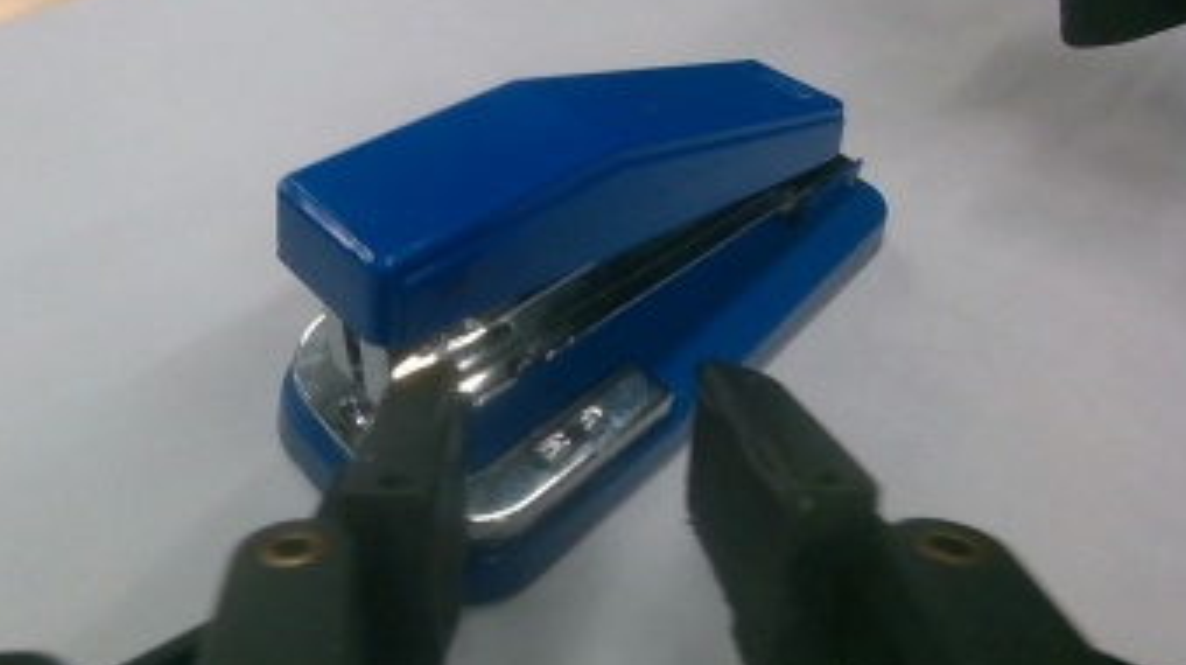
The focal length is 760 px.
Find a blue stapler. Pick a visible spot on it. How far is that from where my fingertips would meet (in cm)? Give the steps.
Where the fingertips would meet: pixel (569, 428), depth ≈ 11.4 cm
Blue stapler: pixel (599, 229), depth ≈ 10.4 cm
Ahead = object depth - fingertip depth = 10.4 - 11.4 = -1.0 cm
Right of the fingertips ≈ 0.3 cm
Down from the fingertips ≈ -2.8 cm
Straight-line distance = sqrt(ahead^2 + right^2 + down^2) = sqrt((-1.0)^2 + 0.3^2 + (-2.8)^2) = 3.0 cm
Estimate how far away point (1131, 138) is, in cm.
20.4
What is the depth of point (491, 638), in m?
0.115
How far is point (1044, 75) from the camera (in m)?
0.223
